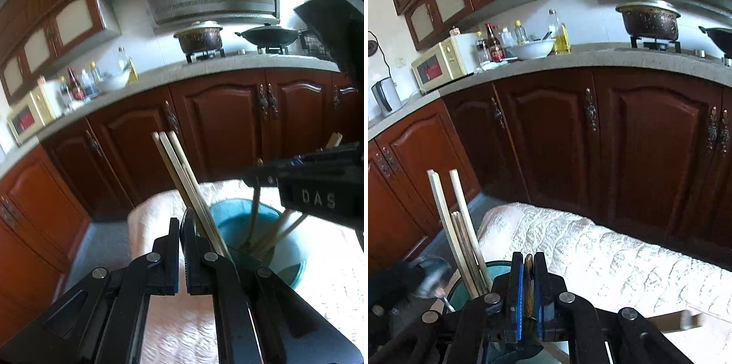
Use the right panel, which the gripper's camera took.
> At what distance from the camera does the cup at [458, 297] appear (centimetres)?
about 13.8 cm
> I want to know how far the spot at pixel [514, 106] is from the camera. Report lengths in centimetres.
about 75.8 cm
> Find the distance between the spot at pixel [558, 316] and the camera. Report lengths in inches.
about 2.8 in
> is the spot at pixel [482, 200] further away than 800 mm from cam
yes
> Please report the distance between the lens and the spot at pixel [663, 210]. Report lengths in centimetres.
about 70.1 cm
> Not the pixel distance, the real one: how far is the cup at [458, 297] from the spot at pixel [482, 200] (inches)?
about 48.0 in
